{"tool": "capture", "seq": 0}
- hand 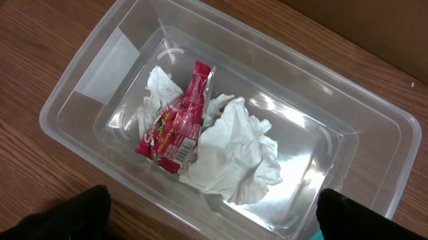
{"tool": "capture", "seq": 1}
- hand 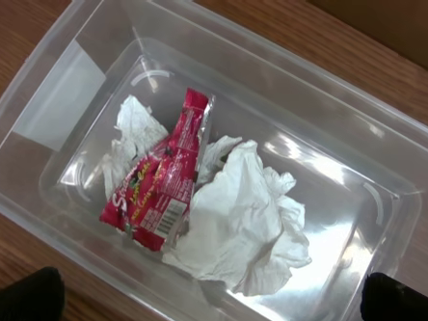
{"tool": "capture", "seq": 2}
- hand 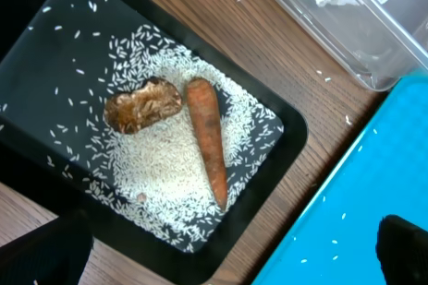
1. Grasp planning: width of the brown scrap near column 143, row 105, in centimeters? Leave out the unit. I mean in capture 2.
3.3
